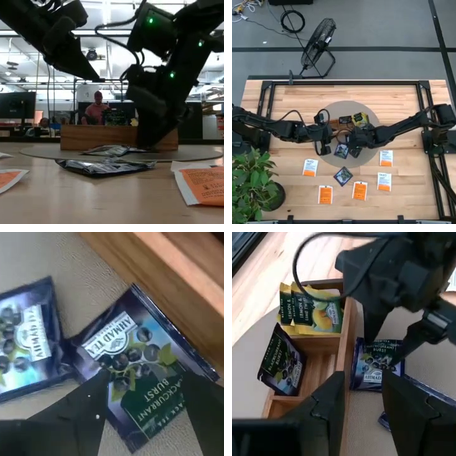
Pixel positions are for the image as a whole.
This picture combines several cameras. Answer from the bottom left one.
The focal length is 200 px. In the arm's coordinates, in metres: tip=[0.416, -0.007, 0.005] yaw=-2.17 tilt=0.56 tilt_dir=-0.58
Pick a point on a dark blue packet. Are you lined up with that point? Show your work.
Dark blue packet: pixel (142, 378)
Where the gripper would land: (148, 379)
Offset right in the image ≈ -0.003 m
Offset up in the image ≈ 0.001 m
Image right, in the arm's axes = (cos(yaw), sin(yaw)) = (cos(-2.17), sin(-2.17)) = (-0.564, -0.826)
Image up, in the arm's axes = (-sin(yaw), cos(yaw)) = (0.826, -0.564)
Move = offset right * image right + offset up * image up = -0.003 * (-0.564, -0.826) + 0.001 * (0.826, -0.564) = (0.003, 0.002) m
Goal = tip + move = (0.416, -0.007) + (0.003, 0.002) = (0.419, -0.005) m
Length of the move = sqrt(0.003^2 + 0.002^2) = 0.004 m
Lined up (within 0.02 m)? 0.004 < 0.02, so yes
